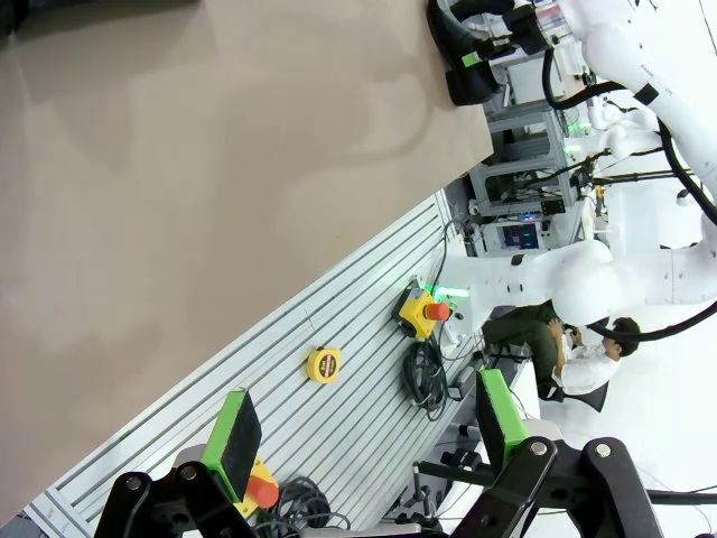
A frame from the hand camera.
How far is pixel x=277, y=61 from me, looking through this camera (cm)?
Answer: ~45.2 cm
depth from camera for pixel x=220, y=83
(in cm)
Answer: ~39.3 cm
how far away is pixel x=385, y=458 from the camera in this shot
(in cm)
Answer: ~82.3 cm
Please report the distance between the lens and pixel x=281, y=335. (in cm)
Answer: ~63.2 cm
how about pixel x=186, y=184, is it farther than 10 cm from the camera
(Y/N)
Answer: Y
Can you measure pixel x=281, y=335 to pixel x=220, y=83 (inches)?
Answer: ~15.3 in
